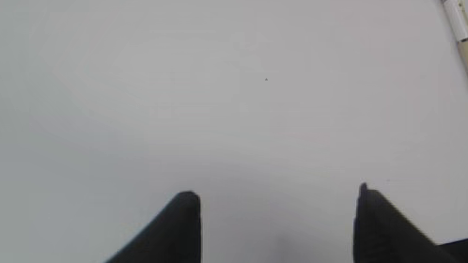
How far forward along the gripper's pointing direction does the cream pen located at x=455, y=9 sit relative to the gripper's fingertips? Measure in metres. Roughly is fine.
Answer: About 0.22 metres.
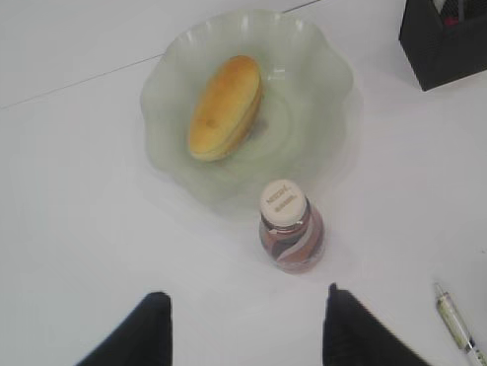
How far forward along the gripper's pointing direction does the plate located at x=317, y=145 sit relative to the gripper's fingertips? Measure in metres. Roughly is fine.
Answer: About 0.38 metres.
